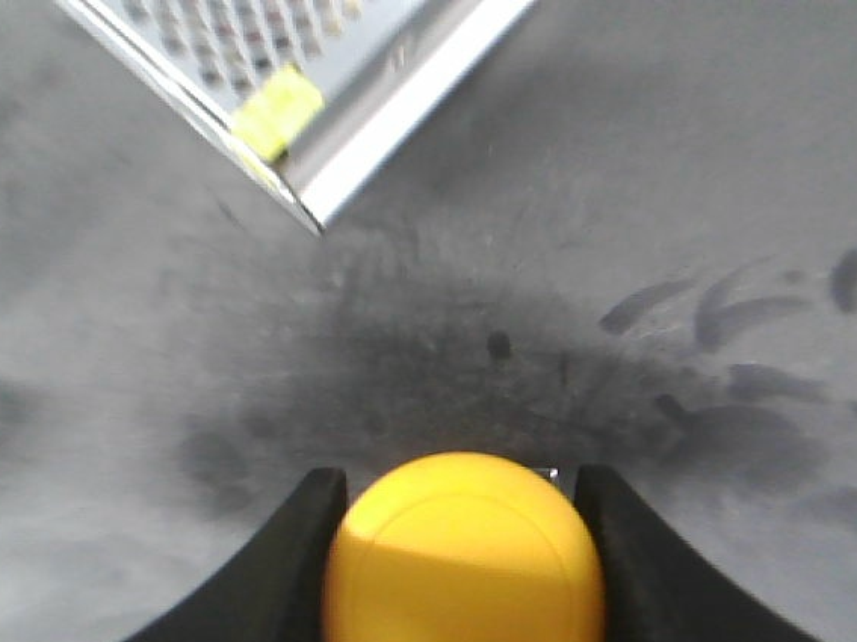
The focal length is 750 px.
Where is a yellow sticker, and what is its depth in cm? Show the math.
Position in the image: (280, 109)
Edge pixels: (247, 146), (309, 79)
Apparent size = √((309 − 247)² + (146 − 79)²) = 91 px
Real size ≈ 1.9 cm
Distance from the camera = focal length × real size ÷ apparent size = 750 × 1.9 ÷ 91 = 15.7 cm
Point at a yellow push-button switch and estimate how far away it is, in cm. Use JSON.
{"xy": [461, 597], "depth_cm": 9.6}
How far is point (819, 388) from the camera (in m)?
0.182
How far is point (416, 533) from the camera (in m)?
0.098
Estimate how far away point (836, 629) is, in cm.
17.4
